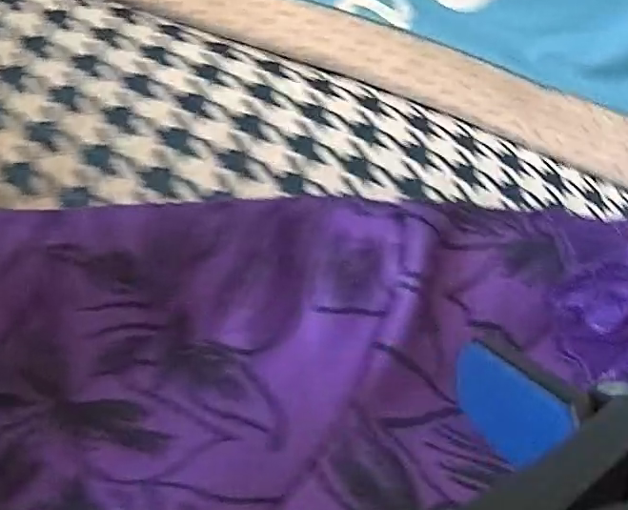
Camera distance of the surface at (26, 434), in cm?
17.8 centimetres
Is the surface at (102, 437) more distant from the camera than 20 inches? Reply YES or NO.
NO
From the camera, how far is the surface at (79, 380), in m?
0.196 metres
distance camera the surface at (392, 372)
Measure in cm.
23.1 centimetres
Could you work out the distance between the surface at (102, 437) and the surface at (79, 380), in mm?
19 millimetres
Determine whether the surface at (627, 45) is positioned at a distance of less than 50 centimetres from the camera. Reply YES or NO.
YES
